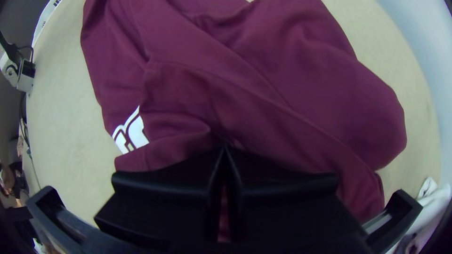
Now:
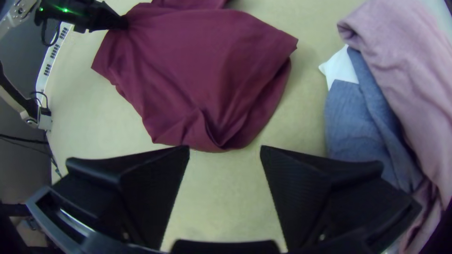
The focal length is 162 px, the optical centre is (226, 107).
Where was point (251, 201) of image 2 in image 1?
out of view
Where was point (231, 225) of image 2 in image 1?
out of view
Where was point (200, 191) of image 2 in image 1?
out of view
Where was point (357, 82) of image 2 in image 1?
out of view
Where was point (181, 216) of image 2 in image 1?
out of view
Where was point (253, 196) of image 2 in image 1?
out of view
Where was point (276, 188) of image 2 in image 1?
on the gripper
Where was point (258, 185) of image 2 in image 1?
out of view
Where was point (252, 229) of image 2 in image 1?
out of view
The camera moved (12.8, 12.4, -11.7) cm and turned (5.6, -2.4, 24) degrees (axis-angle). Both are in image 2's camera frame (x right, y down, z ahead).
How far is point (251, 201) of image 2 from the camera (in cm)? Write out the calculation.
In image 1: out of view, so can't triangulate
Estimated depth ≈ 16.9 cm
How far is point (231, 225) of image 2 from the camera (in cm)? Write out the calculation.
In image 1: out of view, so can't triangulate
Estimated depth ≈ 16.7 cm
